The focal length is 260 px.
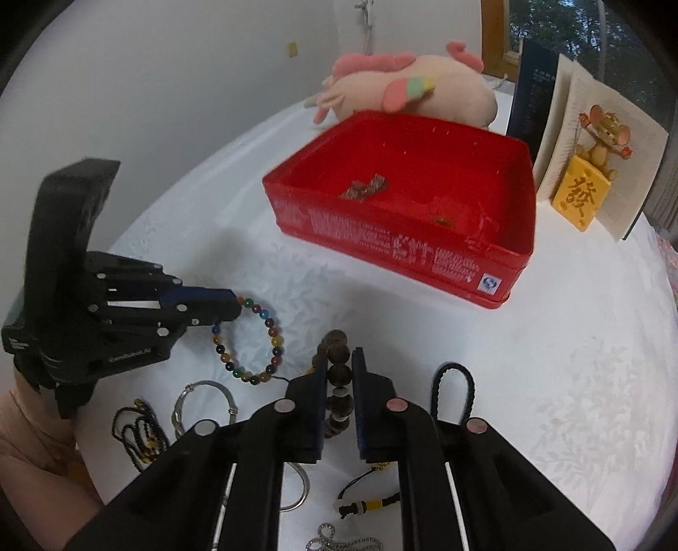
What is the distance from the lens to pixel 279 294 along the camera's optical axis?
0.769 ft

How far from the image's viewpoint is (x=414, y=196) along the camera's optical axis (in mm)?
290

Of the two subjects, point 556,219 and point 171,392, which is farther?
point 556,219

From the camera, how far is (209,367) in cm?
20.2

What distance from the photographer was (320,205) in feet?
0.70

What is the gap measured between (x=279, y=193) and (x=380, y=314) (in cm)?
14.4

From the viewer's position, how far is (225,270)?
0.872 feet

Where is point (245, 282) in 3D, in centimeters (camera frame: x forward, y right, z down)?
(25.0, -9.3, -0.6)

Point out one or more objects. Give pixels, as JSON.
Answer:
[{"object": "chain", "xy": [339, 540]}, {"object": "colourful bead bracelet", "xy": [250, 339]}]

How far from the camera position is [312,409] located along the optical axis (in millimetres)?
80

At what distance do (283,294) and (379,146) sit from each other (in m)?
0.29

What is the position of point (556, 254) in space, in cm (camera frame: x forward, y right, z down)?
(21.3, 24.3, -3.8)

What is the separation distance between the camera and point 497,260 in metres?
0.15

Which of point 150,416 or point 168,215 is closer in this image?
point 150,416

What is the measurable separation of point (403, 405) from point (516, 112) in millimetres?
356

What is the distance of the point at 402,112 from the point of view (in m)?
0.30

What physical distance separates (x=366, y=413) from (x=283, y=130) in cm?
58.9

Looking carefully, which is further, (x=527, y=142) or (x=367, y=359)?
(x=527, y=142)
